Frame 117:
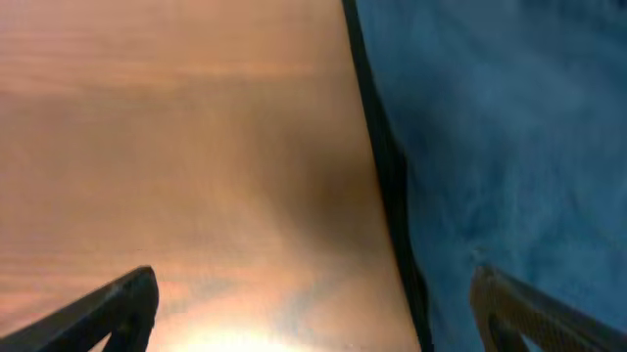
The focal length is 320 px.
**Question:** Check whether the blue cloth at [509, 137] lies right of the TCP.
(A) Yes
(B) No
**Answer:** A

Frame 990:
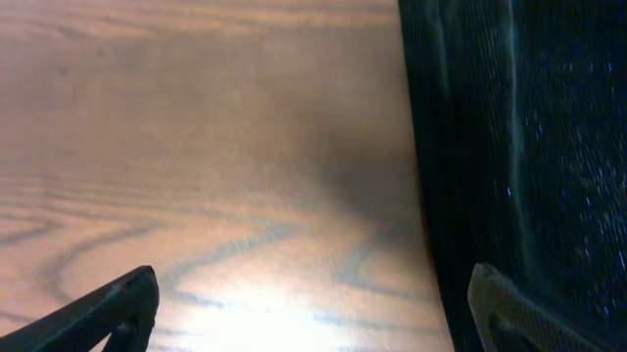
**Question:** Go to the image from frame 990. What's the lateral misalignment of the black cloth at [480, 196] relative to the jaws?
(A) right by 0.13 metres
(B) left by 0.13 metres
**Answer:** A

